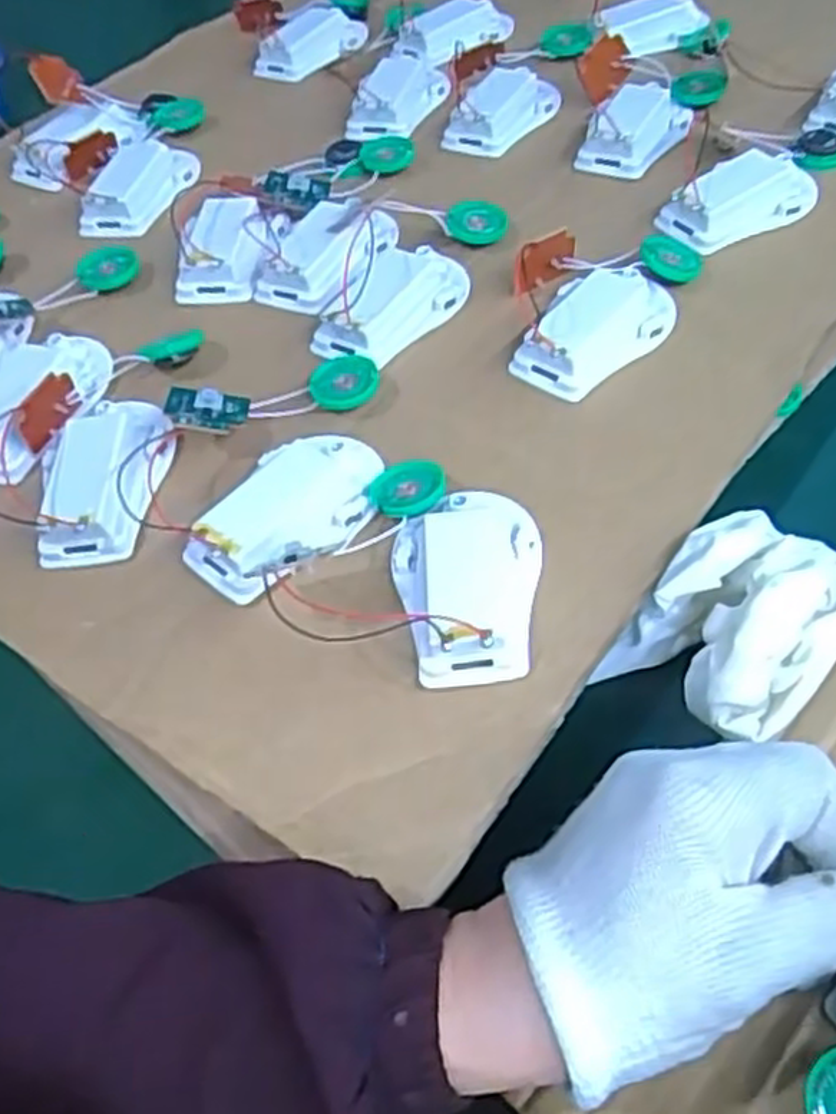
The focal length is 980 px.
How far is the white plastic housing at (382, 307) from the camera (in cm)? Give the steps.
Edge pixels: (428, 246), (331, 358)
True size ~ 6.6 cm
Size in the image = sqrt((428 - 331)**2 + (358 - 246)**2) = 148 px
Distance = focal length * true size / size in the image = 980 * 6.6 / 148 = 43.7 cm
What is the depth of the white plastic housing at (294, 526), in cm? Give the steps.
Edge pixels: (214, 590), (365, 443)
True size ~ 8.0 cm
Size in the image = sqrt((365 - 214)**2 + (590 - 443)**2) = 211 px
Distance = focal length * true size / size in the image = 980 * 8.0 / 211 = 37.2 cm
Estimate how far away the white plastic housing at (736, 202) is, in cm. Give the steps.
Edge pixels: (663, 233), (804, 170)
True size ~ 7.3 cm
Size in the image = sqrt((804 - 663)**2 + (233 - 170)**2) = 154 px
Distance = focal length * true size / size in the image = 980 * 7.3 / 154 = 46.5 cm
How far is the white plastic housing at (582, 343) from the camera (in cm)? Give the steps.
Edge pixels: (519, 380), (660, 284)
True size ~ 7.3 cm
Size in the image = sqrt((660 - 519)**2 + (380 - 284)**2) = 171 px
Distance = focal length * true size / size in the image = 980 * 7.3 / 171 = 41.8 cm
